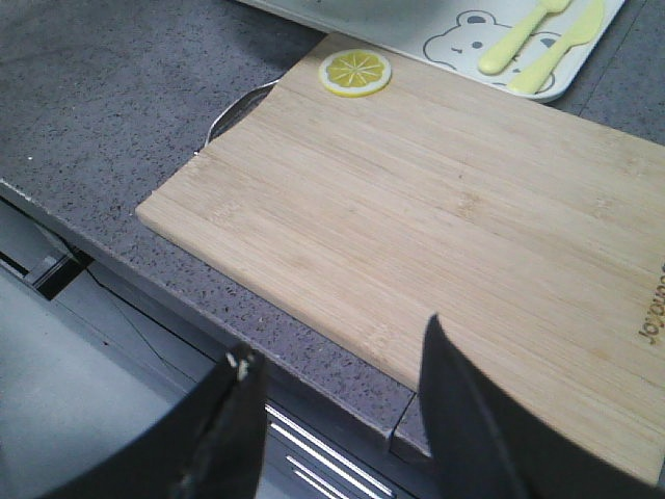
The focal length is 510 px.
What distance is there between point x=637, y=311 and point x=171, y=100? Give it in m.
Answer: 0.371 meters.
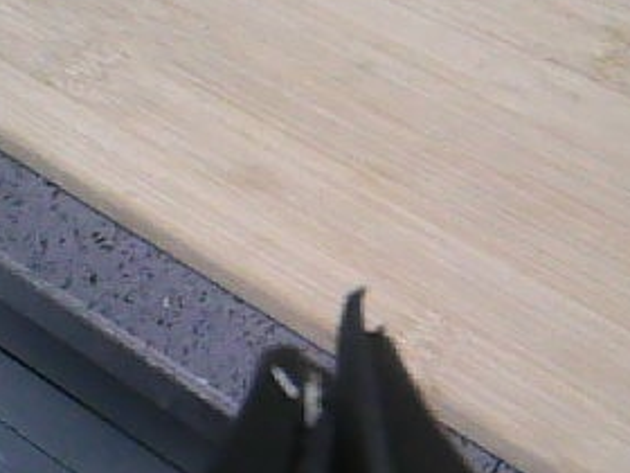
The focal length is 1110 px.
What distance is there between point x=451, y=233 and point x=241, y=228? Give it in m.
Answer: 0.058 meters.
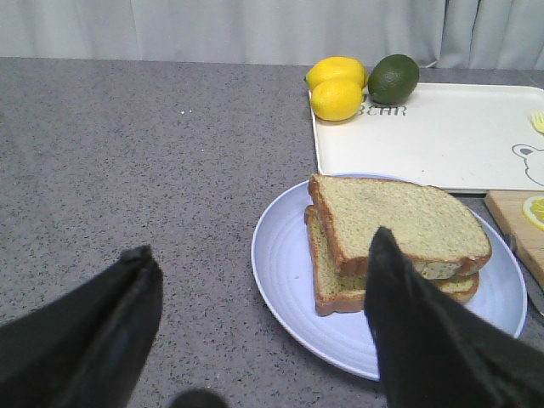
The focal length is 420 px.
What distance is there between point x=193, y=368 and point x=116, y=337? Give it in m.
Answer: 0.247 meters.
